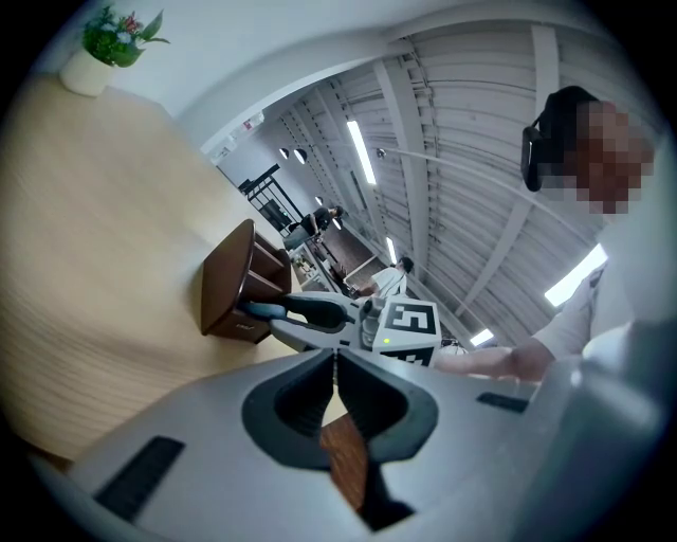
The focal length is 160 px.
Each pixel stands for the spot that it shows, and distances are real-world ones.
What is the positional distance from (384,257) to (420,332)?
4247 mm

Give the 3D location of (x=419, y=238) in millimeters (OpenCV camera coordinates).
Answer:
(1626, -650, 2987)

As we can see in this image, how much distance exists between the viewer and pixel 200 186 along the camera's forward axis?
1.196 feet

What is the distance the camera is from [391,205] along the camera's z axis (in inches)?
137.80

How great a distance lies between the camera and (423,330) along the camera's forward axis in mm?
145

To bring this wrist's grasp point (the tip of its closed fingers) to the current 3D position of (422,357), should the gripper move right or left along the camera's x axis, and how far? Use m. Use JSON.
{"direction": "right", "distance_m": 0.074}

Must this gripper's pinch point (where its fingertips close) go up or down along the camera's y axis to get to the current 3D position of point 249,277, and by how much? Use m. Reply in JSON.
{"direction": "up", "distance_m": 0.044}

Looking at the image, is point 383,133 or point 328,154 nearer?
point 383,133

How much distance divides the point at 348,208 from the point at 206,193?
4.483 meters

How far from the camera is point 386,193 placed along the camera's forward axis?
10.939 ft

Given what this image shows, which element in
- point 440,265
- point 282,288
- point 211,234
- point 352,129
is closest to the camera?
point 282,288

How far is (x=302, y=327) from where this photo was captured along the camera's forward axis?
0.178 m

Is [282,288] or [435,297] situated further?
[435,297]

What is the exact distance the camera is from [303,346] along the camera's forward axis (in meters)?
0.164

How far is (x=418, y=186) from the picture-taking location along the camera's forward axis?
82.97 inches

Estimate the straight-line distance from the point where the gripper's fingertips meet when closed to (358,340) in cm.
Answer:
7.3

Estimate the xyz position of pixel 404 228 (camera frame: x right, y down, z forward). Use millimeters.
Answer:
(1609, -1046, 3667)

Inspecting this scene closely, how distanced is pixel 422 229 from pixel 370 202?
1.665 meters

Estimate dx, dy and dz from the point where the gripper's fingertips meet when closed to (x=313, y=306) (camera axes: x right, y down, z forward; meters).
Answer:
(-0.044, -0.001, 0.120)

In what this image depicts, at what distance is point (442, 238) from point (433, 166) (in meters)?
1.392

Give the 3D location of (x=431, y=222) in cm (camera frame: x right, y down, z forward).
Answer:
(175.8, -91.7, 273.1)

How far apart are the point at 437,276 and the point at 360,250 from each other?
2163mm

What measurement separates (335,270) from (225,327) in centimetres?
191.5

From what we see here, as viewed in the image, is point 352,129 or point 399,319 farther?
point 352,129

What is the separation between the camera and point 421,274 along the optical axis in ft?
13.081

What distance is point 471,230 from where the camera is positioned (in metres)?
2.005

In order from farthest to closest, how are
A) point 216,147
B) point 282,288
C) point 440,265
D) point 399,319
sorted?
point 440,265 → point 216,147 → point 282,288 → point 399,319
